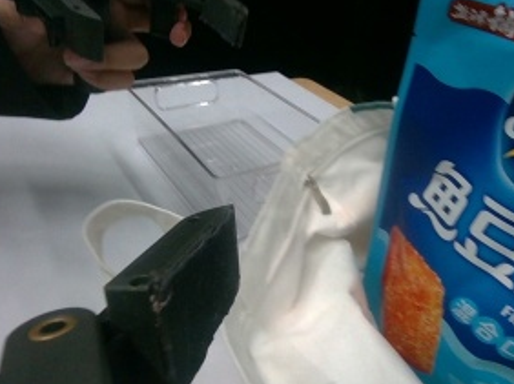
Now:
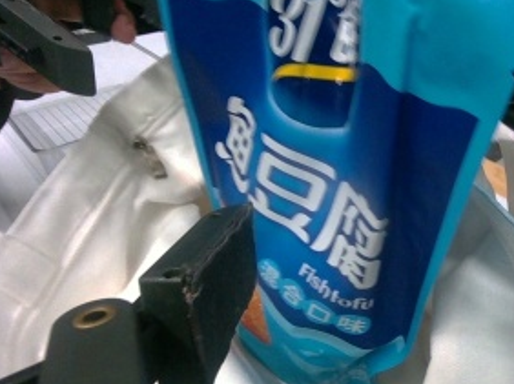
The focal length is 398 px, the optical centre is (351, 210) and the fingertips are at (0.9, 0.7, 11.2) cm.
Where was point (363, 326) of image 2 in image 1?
out of view
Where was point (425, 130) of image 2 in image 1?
out of view
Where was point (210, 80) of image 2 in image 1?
[424, 145]
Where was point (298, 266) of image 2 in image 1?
[499, 307]
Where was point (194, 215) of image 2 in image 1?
[348, 250]
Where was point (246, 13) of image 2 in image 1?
[487, 103]
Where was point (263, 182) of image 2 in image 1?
[476, 234]
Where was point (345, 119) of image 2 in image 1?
out of view
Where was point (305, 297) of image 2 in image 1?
[503, 334]
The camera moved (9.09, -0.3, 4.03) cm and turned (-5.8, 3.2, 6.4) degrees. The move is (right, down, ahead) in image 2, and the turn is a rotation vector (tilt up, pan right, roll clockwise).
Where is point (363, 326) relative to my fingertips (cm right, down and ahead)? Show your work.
In image 1: out of view, so can't triangulate
Depth by eye ~ 16.7 cm
Right of the camera = (x - centre x) * depth / focal length = (363 - 351) * 16.7 / 398 = 0.5 cm
Down from the camera = (y - centre y) * depth / focal length = (326 - 210) * 16.7 / 398 = 4.9 cm
From the fingertips = (right, down, depth) - fingertips = (0.5, 4.9, 16.7) - (0.9, 0.7, 11.2) = (-0.4, 4.2, 5.5) cm
If I closed now, would that point be between the fingertips? no
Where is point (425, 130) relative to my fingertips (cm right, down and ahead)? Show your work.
In image 1: out of view, so can't triangulate
Depth by eye ~ 10.9 cm
Right of the camera = (x - centre x) * depth / focal length = (425 - 351) * 10.9 / 398 = 2.0 cm
Down from the camera = (y - centre y) * depth / focal length = (130 - 210) * 10.9 / 398 = -2.2 cm
From the fingertips = (right, down, depth) - fingertips = (2.0, -2.2, 10.9) - (0.9, 0.7, 11.2) = (1.1, -2.9, -0.3) cm
If I closed now, would that point be between the fingertips? no
